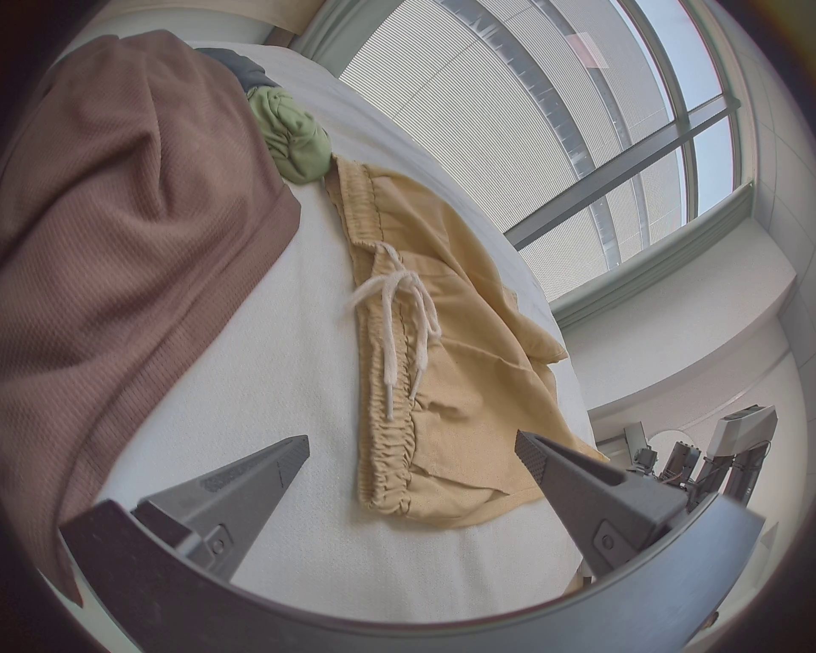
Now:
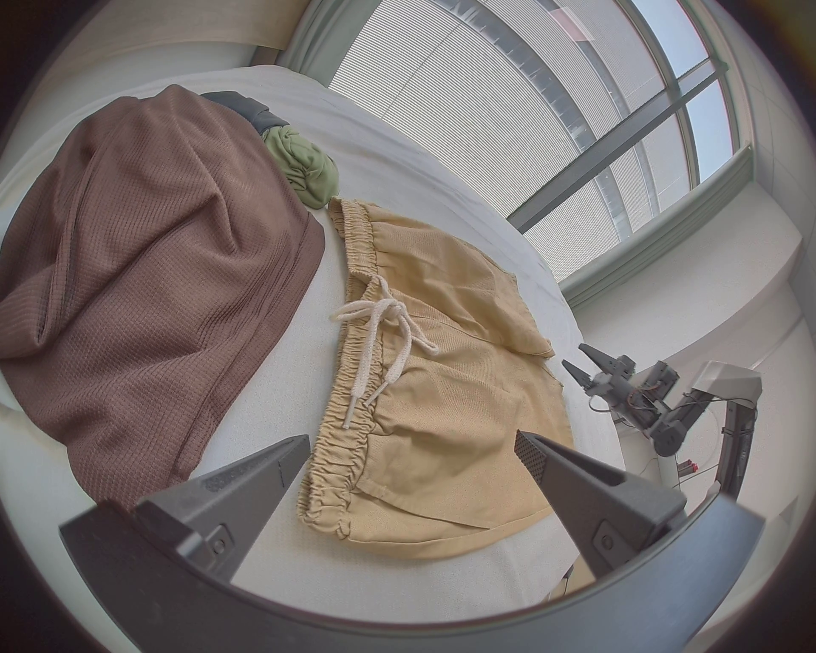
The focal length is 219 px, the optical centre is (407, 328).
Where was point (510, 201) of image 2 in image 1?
[506, 220]
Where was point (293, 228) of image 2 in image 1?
[256, 197]
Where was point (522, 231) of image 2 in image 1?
[516, 248]
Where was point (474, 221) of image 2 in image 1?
[475, 231]
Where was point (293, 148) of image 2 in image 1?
[280, 110]
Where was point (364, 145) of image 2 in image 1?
[366, 132]
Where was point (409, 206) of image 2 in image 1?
hidden
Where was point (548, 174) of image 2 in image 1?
[549, 193]
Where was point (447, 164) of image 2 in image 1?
[449, 173]
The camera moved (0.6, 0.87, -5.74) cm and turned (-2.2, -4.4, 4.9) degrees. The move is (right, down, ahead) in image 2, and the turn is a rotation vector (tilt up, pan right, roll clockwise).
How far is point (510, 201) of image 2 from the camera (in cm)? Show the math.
Same point in image 1: (506, 220)
Lens distortion: too large to triangulate
Depth ≈ 121.4 cm
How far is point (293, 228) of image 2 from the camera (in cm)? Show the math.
Same point in image 1: (256, 197)
Lens distortion: too large to triangulate
Depth ≈ 18.2 cm
